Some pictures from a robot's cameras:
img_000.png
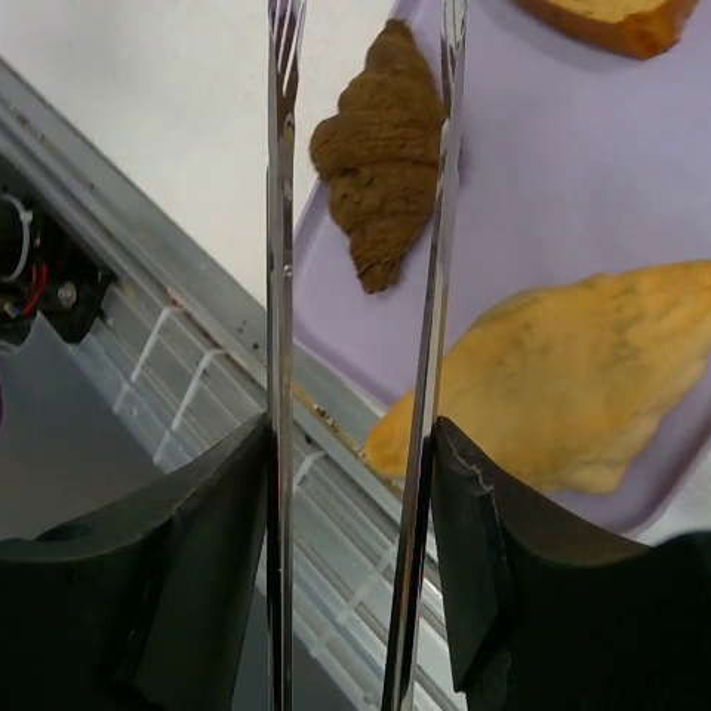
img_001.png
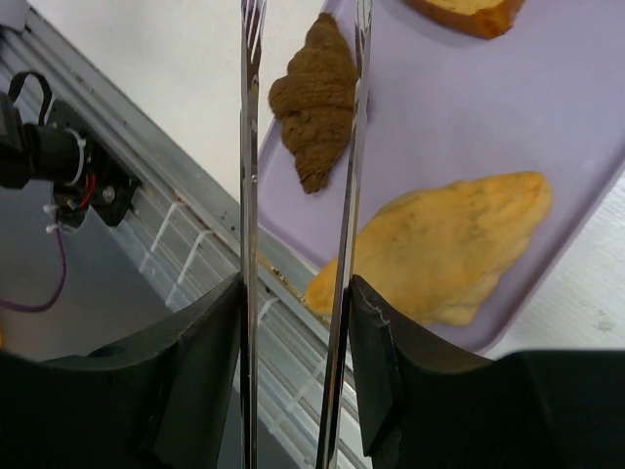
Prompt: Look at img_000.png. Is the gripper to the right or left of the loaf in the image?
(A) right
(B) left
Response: (B) left

